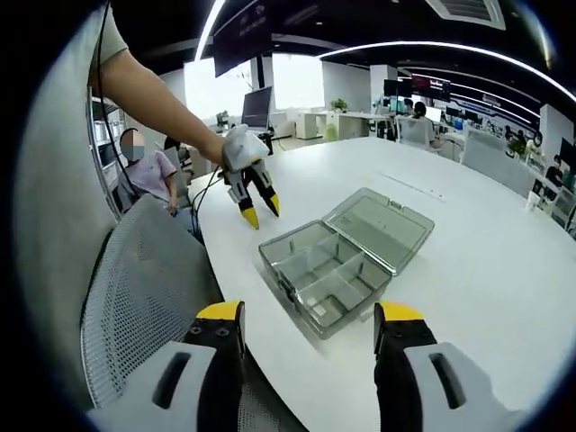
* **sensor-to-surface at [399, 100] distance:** 2917 mm
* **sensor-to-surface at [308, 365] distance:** 171 mm
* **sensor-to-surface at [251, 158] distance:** 312 mm
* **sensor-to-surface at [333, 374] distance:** 159 mm
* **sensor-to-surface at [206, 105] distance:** 3012 mm
